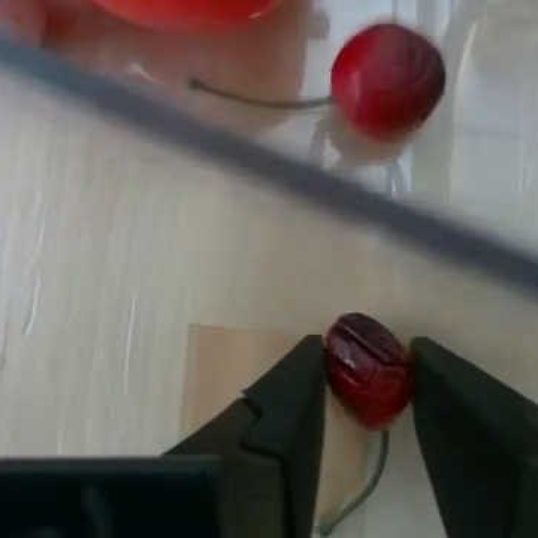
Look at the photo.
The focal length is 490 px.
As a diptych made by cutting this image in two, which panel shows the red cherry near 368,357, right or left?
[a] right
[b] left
[a] right

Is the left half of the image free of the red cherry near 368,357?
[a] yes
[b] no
[a] yes

